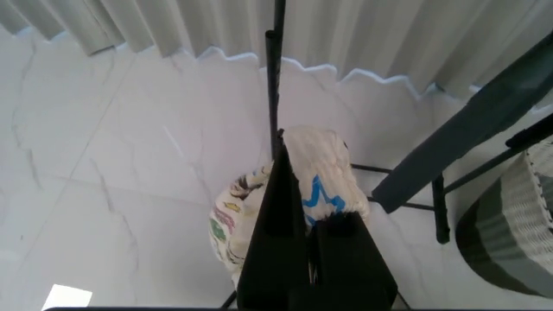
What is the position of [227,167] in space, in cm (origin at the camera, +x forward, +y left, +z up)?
(125.3, 21.2, -4.2)

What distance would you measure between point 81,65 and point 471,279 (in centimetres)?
205.5

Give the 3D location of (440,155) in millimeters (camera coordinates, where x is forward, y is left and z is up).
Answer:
(625, -369, 4)

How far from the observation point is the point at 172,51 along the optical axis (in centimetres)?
150.9

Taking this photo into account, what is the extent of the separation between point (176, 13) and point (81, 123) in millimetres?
688

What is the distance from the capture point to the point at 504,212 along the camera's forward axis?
0.859 meters

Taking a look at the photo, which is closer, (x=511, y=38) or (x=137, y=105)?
(x=511, y=38)

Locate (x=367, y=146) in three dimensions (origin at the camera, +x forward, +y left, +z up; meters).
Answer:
(1.312, -0.431, 0.053)

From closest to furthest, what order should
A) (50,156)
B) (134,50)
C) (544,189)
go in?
(544,189) → (50,156) → (134,50)

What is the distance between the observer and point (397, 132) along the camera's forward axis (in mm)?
1347

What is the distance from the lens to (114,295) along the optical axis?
1017 millimetres

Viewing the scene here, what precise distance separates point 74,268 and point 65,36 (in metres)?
1.259

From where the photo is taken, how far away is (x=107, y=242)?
1093 mm

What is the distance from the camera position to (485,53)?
3.879 ft

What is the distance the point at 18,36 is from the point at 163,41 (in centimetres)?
83.3

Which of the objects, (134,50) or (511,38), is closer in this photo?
(511,38)

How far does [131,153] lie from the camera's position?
1260mm

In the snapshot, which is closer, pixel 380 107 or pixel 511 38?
pixel 511 38

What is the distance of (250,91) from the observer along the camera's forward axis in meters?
1.433

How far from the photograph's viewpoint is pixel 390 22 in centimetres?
117.7

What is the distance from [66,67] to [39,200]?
2.372 feet

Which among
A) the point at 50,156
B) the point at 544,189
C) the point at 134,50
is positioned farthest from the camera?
the point at 134,50

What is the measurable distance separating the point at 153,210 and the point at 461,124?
3.606 feet
